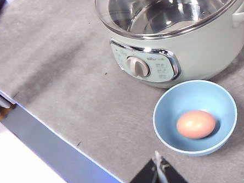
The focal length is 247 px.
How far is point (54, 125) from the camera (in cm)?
47.8
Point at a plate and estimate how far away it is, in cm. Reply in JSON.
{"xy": [164, 103], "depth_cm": 38.2}
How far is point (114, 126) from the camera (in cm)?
44.4
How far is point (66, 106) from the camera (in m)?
0.496
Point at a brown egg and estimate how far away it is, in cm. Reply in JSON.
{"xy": [196, 124], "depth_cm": 36.5}
